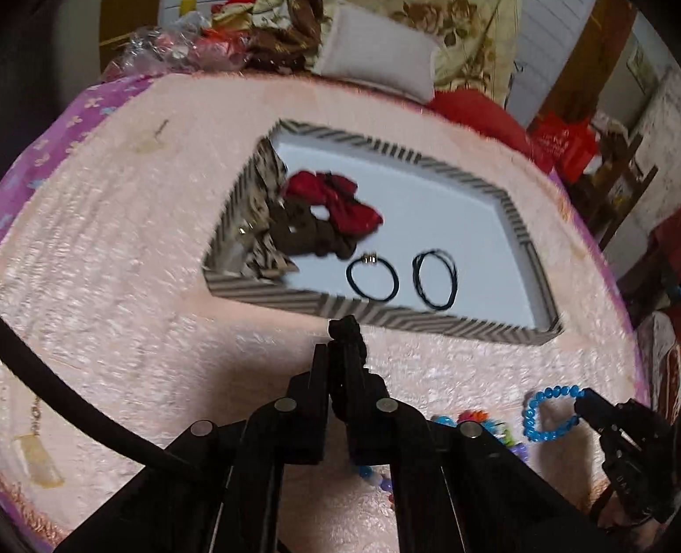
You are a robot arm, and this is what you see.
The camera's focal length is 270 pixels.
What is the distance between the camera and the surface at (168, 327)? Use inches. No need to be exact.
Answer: The camera is 6 in from the surface at (168, 327).
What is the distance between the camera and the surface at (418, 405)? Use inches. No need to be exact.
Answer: The camera is 7 in from the surface at (418, 405).
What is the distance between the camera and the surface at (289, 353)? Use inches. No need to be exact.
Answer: The camera is 7 in from the surface at (289, 353).
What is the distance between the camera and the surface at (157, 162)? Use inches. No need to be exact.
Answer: The camera is 10 in from the surface at (157, 162).
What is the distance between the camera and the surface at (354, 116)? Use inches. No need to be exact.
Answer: The camera is 16 in from the surface at (354, 116).
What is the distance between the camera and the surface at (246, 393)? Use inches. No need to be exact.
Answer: The camera is 6 in from the surface at (246, 393).
